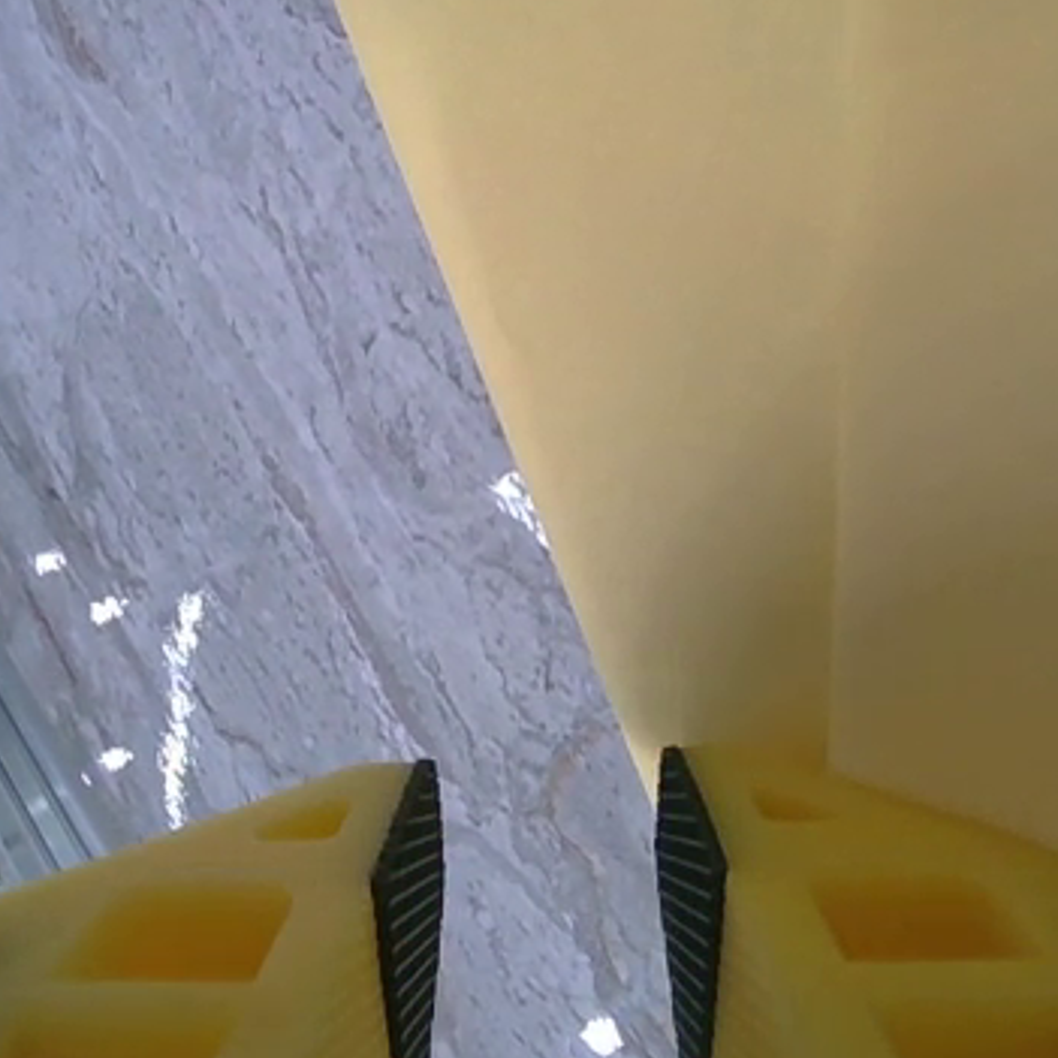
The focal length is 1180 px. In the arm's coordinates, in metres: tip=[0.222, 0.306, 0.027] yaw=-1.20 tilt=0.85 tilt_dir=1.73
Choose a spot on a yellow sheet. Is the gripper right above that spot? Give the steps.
Yellow sheet: pixel (938, 103)
Where the gripper would land: (682, 730)
Error right in the picture ≈ 0.021 m
Error up in the picture ≈ 0.054 m
Picture right, in the arm's axes = (cos(yaw), sin(yaw)) = (cos(-1.20), sin(-1.20)) = (0.362, -0.932)
Picture up, in the arm's axes = (-sin(yaw), cos(yaw)) = (0.932, 0.362)
Move = error right × picture right + error up × picture up = 0.021 × (0.362, -0.932) + 0.054 × (0.932, 0.362) = (0.058, 0.000) m
New position = tip + move = (0.222, 0.306) + (0.058, 0.000) = (0.280, 0.306) m
Length of the move = √(0.058² + 0.000²) = 0.058 m
Lined up (within 0.02 m)? 0.058 ≥ 0.02, so no
